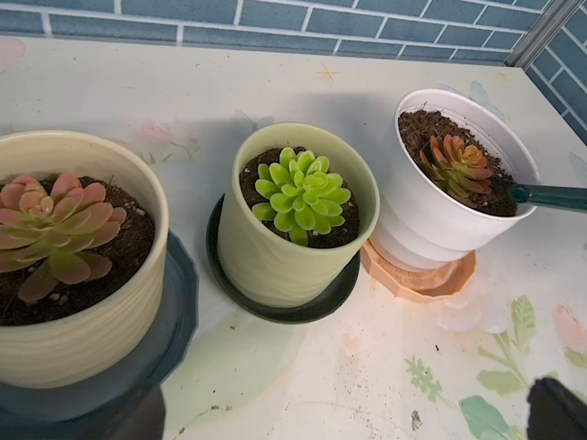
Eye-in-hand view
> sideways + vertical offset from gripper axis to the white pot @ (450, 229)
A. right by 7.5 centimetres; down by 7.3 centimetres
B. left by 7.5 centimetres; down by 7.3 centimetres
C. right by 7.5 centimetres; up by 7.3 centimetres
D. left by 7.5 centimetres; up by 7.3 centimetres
A. right by 7.5 centimetres; down by 7.3 centimetres
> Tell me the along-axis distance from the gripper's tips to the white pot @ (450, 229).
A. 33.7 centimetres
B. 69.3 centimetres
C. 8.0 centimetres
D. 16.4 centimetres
D. 16.4 centimetres
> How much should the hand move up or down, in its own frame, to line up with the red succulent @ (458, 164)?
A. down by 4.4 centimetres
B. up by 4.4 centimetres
A. down by 4.4 centimetres
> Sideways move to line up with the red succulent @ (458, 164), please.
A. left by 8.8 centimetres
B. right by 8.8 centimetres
B. right by 8.8 centimetres
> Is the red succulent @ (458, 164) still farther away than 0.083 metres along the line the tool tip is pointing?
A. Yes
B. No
A. Yes
